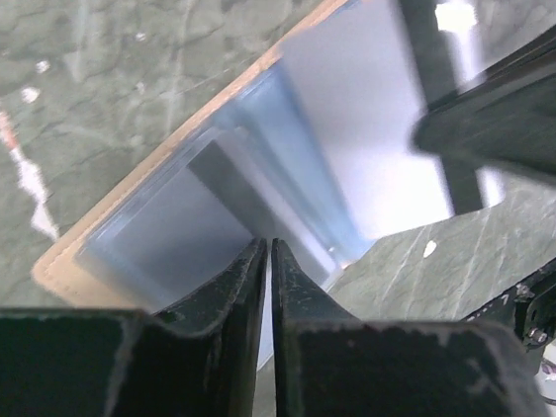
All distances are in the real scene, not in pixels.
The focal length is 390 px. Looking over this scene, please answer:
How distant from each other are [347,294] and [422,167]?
0.09 m

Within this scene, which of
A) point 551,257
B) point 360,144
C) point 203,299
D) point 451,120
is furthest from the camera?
point 551,257

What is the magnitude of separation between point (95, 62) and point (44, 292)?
7.6cm

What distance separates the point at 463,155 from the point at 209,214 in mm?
89

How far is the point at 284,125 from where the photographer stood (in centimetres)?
14.8

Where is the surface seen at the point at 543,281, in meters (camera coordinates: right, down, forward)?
(0.213, 0.058, 0.306)

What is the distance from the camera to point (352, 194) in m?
0.15

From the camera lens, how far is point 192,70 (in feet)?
0.42

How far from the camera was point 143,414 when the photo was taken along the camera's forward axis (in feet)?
0.10

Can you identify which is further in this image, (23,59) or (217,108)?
(217,108)

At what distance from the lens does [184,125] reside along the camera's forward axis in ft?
0.44

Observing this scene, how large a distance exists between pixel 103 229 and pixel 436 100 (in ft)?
0.39

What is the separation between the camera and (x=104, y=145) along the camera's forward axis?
0.12 m

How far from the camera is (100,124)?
0.12m

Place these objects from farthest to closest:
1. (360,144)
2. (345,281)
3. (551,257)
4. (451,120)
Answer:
(551,257) → (345,281) → (360,144) → (451,120)

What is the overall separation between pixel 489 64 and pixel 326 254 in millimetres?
134

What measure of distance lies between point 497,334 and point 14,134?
0.415ft

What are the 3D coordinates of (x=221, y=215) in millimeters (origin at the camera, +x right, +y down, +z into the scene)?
(-21, 3, 145)

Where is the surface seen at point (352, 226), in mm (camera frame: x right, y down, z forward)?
(33, 8, 172)

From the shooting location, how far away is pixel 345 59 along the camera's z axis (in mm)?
127

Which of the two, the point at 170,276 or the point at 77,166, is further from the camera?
the point at 170,276

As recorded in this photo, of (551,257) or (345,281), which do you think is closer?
(345,281)

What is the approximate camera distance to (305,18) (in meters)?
0.14
